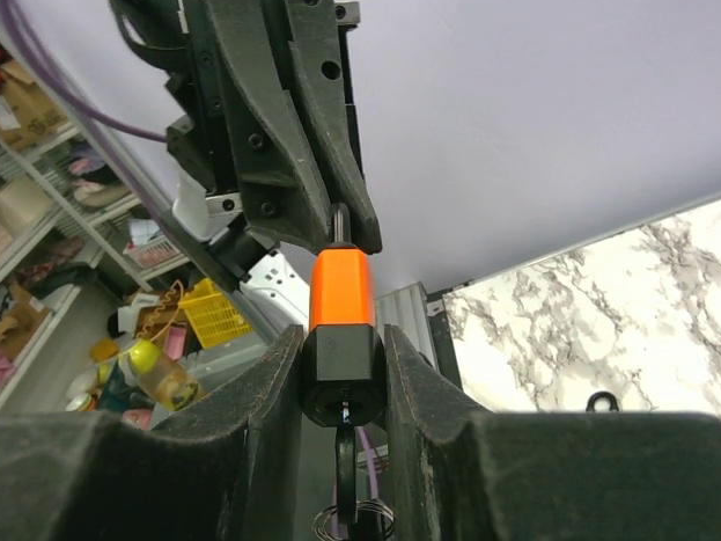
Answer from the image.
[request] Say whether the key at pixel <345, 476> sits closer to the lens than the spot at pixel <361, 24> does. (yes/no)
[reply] Yes.
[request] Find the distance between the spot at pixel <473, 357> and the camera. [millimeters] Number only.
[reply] 675
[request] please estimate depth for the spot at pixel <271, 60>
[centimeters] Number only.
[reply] 17.8
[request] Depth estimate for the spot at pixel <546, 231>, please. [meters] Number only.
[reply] 0.777
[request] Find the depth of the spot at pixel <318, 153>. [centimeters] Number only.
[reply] 17.0
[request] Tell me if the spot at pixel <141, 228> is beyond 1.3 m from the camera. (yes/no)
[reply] Yes.
